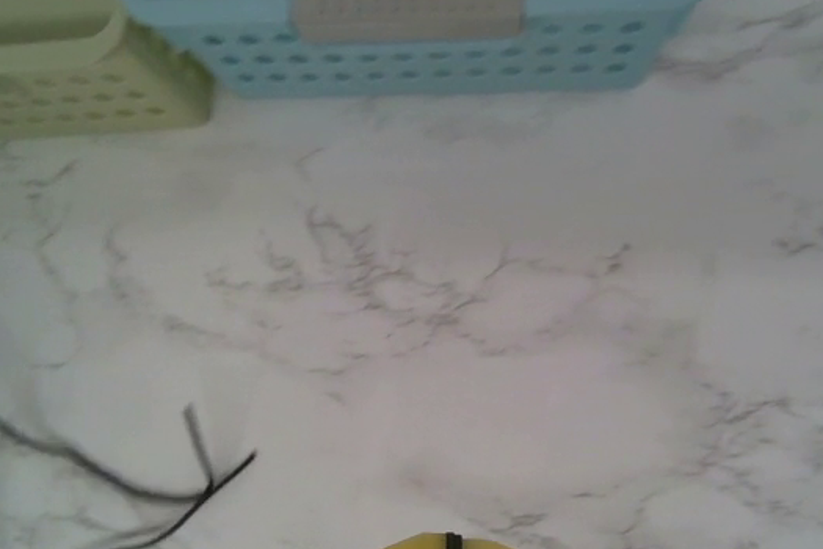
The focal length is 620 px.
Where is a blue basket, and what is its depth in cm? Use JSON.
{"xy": [282, 22], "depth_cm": 21.2}
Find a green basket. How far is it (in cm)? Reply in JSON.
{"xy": [49, 60], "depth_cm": 21.9}
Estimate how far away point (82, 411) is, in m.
0.290
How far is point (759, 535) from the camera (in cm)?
25.3
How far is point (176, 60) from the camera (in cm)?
26.2
